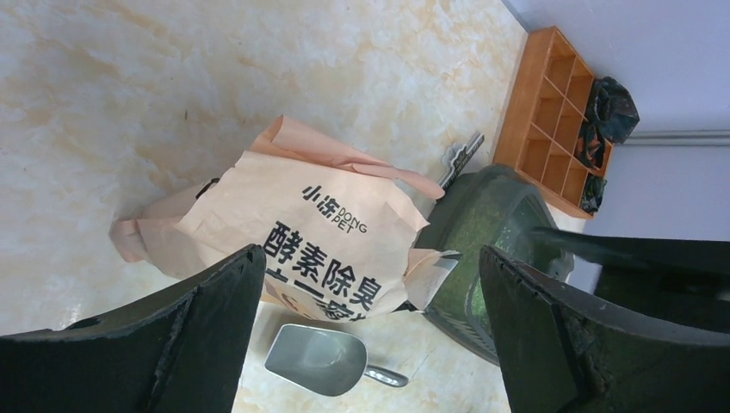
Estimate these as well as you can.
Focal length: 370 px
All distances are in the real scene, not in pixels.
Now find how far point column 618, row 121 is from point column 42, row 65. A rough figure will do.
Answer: 91 centimetres
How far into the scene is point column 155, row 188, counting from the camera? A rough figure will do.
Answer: 35 centimetres
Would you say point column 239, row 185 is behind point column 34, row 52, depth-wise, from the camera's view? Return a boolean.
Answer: false
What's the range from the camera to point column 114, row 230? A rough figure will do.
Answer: 33 centimetres
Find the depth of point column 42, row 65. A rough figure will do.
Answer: 29 centimetres
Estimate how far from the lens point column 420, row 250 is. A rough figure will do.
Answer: 32 centimetres
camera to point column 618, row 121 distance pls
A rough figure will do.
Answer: 77 centimetres
